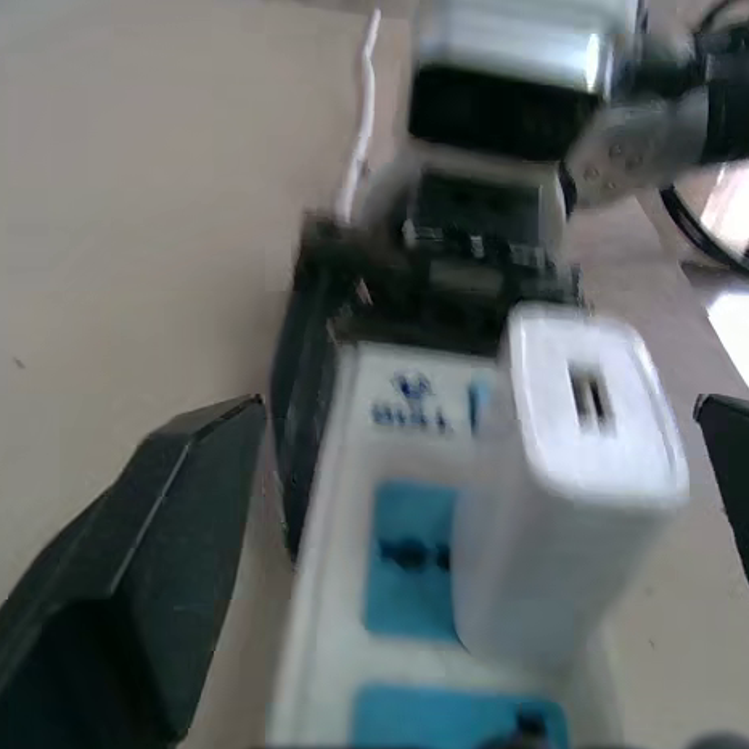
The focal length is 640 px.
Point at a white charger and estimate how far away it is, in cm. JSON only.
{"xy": [577, 484], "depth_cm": 8.3}
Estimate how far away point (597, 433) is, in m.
0.087
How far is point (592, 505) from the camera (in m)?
0.083
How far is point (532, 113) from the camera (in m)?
0.140
